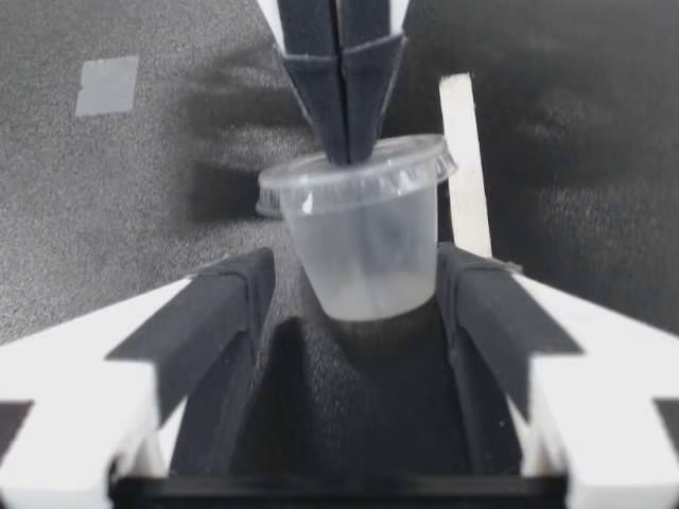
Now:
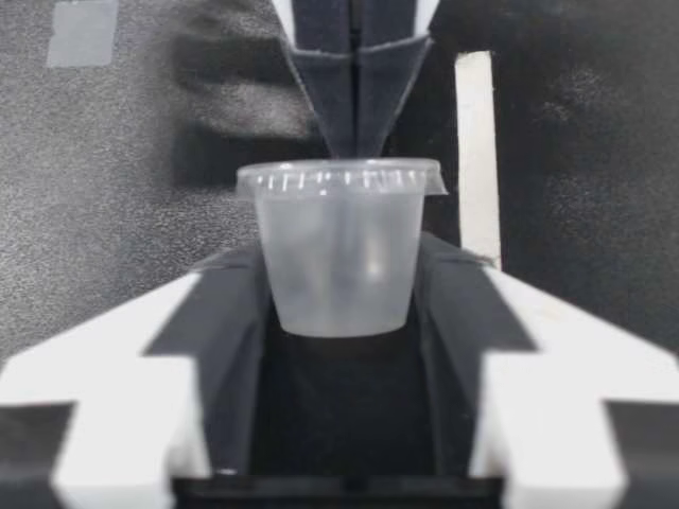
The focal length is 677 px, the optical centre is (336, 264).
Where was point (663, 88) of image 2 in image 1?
[631, 98]
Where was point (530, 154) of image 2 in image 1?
[513, 163]
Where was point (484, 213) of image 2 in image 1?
[473, 217]
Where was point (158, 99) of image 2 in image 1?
[174, 137]
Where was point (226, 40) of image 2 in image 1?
[234, 84]
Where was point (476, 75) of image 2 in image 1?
[458, 94]
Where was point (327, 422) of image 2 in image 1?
[335, 416]
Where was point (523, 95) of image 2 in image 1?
[503, 113]
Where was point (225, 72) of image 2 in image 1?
[233, 111]
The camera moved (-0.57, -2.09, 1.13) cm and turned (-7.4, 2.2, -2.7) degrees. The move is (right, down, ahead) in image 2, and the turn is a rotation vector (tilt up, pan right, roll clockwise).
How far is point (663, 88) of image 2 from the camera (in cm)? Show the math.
In image 1: (631, 98)
Lens distortion: small
Corrected for the turn = (631, 98) rotated by (7.4, -2.2, 2.7) degrees = (621, 19)
Parallax in y = 19 − 88 = -69 px
Pixels from centre = 19 − 264 = -245 px
Depth = (focal length × move down − pixels from centre × move ahead) ÷ parallax = (677 × (-2.09) − (-245) × 1.13) ÷ (-69) = (-1414.93 − (-276.85)) ÷ (-69) = -1138.08 ÷ (-69) = 16.5 cm
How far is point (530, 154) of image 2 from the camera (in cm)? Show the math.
In image 1: (513, 163)
Lens distortion: small
Corrected for the turn = (513, 163) rotated by (7.4, -2.2, 2.7) degrees = (497, 81)
Parallax in y = 81 − 154 = -73 px
Pixels from centre = 81 − 264 = -183 px
Depth = (focal length × move down − pixels from centre × move ahead) ÷ parallax = (677 × (-2.09) − (-183) × 1.13) ÷ (-73) = (-1414.93 − (-206.79)) ÷ (-73) = -1208.14 ÷ (-73) = 16.5 cm
